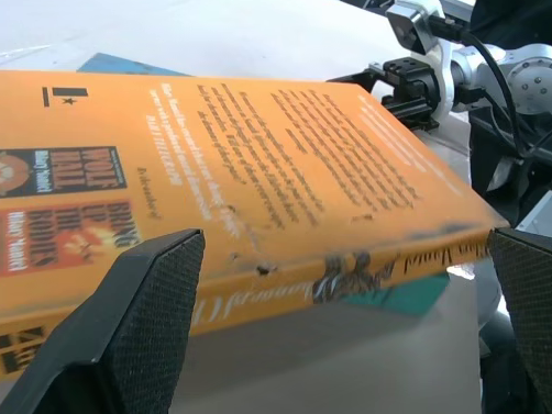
Q: I need the actual distance from pixel (98,89) to pixel (464,213), not the on-screen one.
A: A string stretched from pixel (98,89) to pixel (464,213) would measure 20.0 cm.
Q: Please report the distance between the lens and pixel (313,246).
A: The distance from the camera to pixel (313,246) is 17.1 cm.
Q: Checking: how far is pixel (406,202) from my camera right now?
A: The camera's distance to pixel (406,202) comes out to 21.1 cm.
